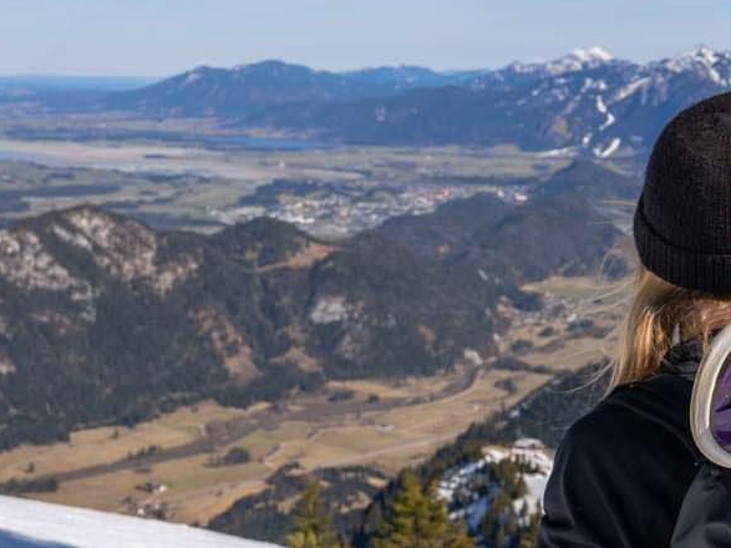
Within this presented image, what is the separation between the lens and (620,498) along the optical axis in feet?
5.69

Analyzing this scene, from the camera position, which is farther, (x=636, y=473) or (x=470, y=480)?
(x=470, y=480)

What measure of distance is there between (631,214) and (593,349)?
33 cm

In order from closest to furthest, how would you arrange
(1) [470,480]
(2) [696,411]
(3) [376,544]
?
(2) [696,411] → (3) [376,544] → (1) [470,480]

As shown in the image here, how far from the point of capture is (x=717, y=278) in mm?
1924

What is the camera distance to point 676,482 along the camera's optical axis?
174 cm

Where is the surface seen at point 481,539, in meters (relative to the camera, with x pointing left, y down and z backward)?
(-6.73, 15.51, -58.59)

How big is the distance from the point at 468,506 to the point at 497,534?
1046 cm

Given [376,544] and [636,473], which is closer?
[636,473]

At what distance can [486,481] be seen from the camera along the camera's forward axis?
7013 cm

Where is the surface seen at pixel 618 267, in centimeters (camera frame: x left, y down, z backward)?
(-65, -2, -260)

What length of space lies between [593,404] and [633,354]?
0.14 meters

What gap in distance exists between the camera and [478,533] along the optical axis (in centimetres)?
6000

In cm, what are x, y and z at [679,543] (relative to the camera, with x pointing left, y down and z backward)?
(-54, 47, -175)

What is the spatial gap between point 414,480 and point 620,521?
27241 mm

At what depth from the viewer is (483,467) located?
74207 mm

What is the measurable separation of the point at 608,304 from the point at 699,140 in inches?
20.4

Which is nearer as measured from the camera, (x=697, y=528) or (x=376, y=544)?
(x=697, y=528)

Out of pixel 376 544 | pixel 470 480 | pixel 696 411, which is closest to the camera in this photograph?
pixel 696 411

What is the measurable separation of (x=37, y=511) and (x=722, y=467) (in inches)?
407

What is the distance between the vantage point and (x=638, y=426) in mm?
1735

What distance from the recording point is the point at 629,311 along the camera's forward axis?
2.05m

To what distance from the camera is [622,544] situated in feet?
5.69
